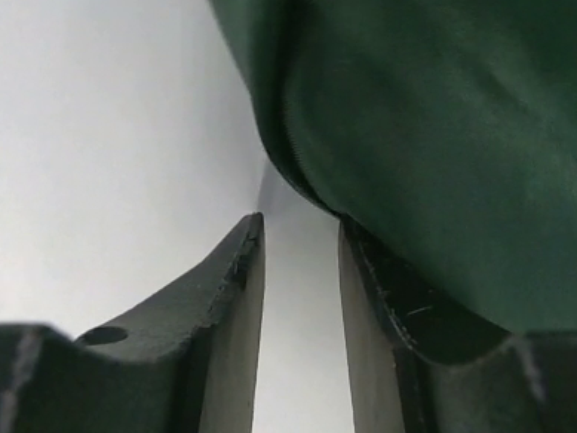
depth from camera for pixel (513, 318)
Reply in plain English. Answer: From the viewpoint of this photo, pixel (513, 318) is 5.0 inches away.
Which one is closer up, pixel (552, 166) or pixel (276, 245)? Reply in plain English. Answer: Looking at pixel (552, 166) and pixel (276, 245), what sits nearer the lens is pixel (552, 166).
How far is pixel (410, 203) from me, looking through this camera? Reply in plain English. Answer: Looking through the camera, pixel (410, 203) is about 5.0 inches away.
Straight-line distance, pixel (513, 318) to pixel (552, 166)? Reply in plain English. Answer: Taking depth into account, pixel (513, 318) and pixel (552, 166) are 1.4 inches apart.
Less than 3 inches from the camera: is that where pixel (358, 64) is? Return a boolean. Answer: false
